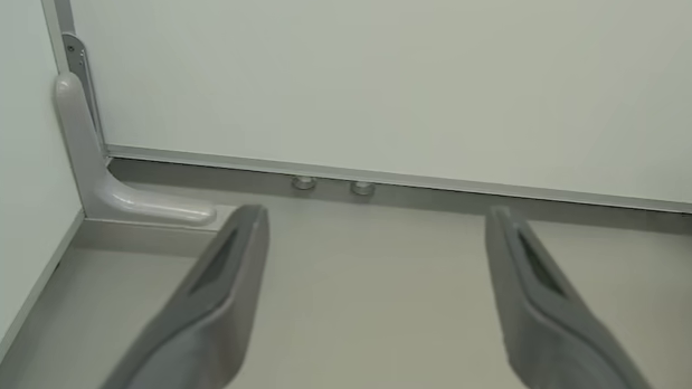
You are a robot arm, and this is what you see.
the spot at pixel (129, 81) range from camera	29.4 inches.
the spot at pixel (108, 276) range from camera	28.6 inches.
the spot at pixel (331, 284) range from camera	29.7 inches.
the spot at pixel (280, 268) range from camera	30.3 inches.
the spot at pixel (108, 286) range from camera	28.1 inches.
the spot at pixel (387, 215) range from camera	34.9 inches.
